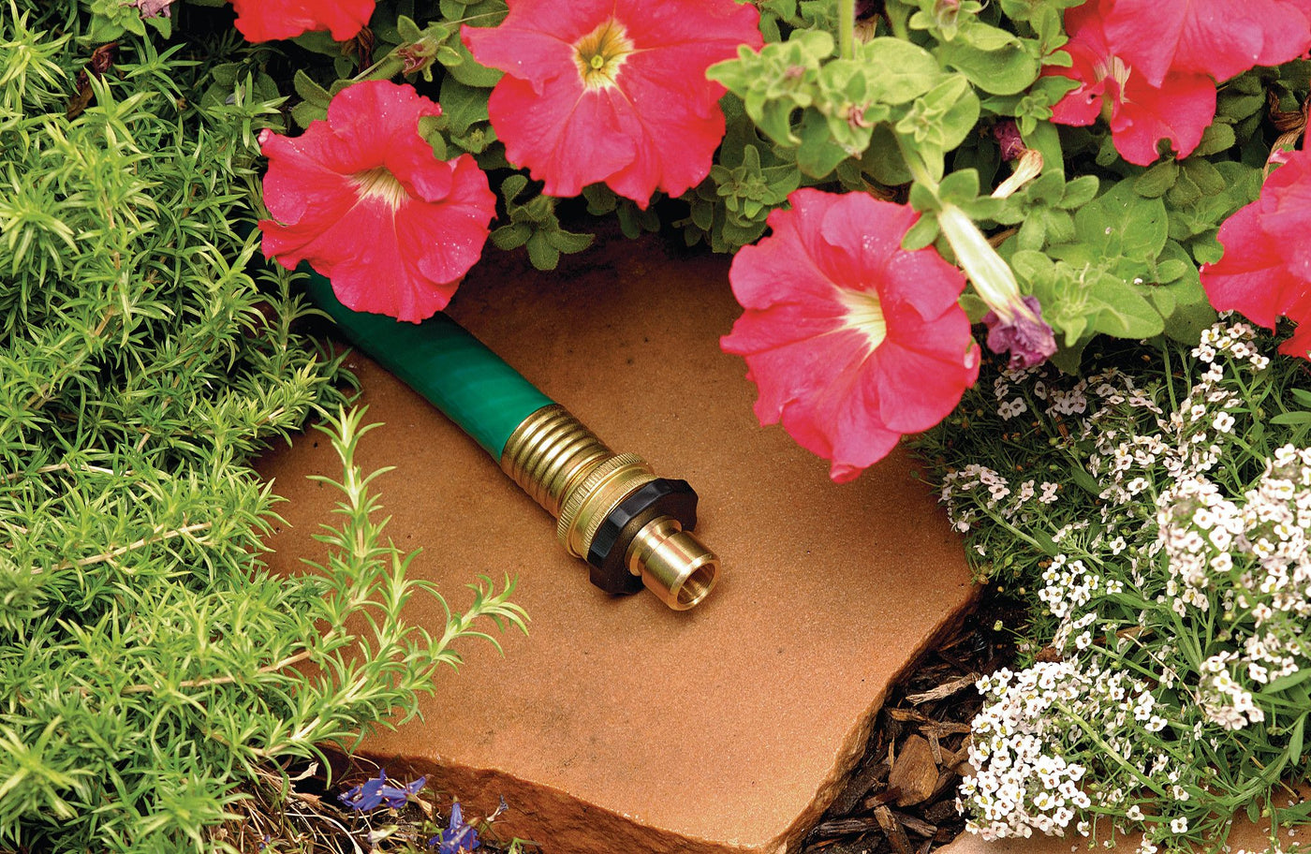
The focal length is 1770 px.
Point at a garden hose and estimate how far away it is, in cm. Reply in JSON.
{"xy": [546, 455], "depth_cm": 60.6}
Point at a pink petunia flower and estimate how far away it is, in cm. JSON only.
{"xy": [848, 328], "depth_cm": 51.7}
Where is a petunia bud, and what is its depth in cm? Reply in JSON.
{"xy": [998, 291], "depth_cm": 49.6}
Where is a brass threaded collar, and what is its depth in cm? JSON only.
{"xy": [551, 455], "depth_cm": 60.5}
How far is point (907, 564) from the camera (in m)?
0.613
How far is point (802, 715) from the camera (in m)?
0.592
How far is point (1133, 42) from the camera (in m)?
0.521
